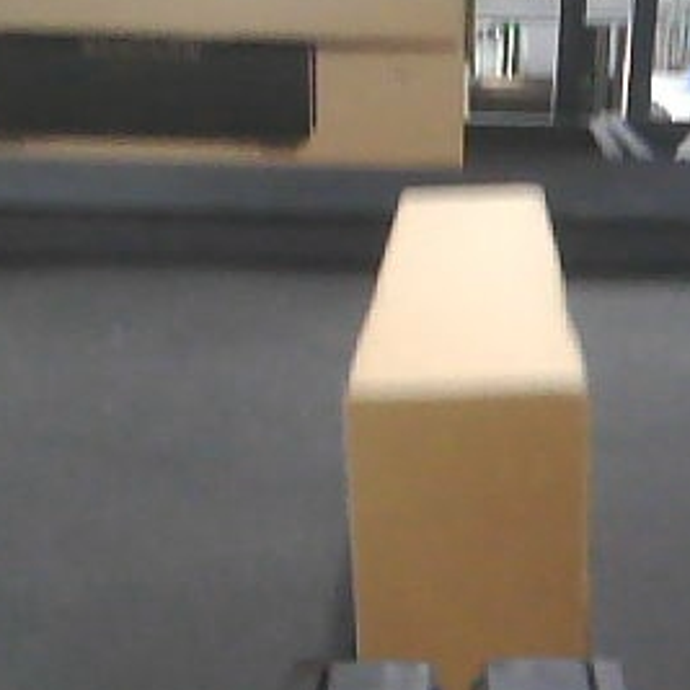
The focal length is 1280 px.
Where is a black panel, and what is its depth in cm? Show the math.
Pixel: (127, 50)
Edges: (138, 141), (140, 35)
Apparent span = sqrt((140 - 138)^2 + (141 - 35)^2) = 106 px
True span: about 7.5 cm
Distance = focal length * true span / apparent span = 1280 * 7.5 / 106 = 90.6 cm
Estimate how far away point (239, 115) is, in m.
0.935
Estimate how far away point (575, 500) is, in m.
0.283
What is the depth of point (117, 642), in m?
0.453
